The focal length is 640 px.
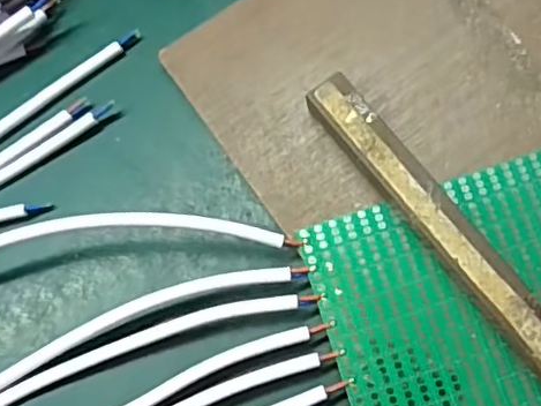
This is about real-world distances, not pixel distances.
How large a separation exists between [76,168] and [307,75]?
0.120 metres

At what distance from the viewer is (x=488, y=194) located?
0.928ft

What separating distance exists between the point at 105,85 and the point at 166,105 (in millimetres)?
33

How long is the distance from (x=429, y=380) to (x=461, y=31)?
167 millimetres

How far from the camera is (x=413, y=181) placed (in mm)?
274

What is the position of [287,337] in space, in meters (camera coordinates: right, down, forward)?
(0.008, 0.059, 0.278)

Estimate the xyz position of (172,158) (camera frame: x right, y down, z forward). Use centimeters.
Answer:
(-4.6, -2.1, 31.8)

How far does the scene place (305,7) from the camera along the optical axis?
1.058 feet

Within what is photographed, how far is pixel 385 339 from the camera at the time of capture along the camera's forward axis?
0.273m

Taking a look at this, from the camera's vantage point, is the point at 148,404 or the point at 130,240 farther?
the point at 130,240

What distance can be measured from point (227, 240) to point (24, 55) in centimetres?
14.1

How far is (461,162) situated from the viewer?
29.0 centimetres

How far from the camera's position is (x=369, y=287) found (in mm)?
280

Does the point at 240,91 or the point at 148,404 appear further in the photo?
the point at 240,91

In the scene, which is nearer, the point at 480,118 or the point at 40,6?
the point at 480,118

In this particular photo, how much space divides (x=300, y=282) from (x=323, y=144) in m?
0.066

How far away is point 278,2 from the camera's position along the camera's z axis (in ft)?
1.067

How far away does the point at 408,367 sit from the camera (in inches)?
10.57

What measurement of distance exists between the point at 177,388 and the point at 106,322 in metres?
0.042

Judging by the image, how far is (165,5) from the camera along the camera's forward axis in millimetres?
343

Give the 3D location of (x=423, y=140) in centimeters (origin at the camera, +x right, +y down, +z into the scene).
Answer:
(7.2, -2.9, 29.4)
